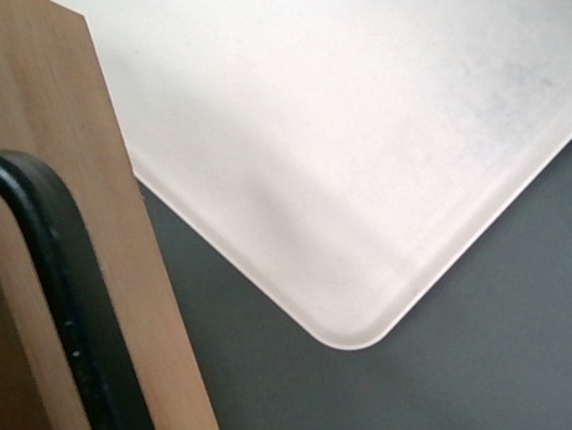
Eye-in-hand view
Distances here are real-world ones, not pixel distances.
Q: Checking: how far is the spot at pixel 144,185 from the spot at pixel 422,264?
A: About 19.6 centimetres
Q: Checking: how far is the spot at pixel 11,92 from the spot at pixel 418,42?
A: About 24.3 centimetres
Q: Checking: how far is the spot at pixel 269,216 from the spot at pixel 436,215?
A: About 10.9 centimetres
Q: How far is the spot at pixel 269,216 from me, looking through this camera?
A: About 38.6 centimetres
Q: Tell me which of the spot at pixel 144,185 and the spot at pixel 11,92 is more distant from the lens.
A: The spot at pixel 144,185
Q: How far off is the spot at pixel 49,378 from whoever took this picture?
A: About 15.6 centimetres
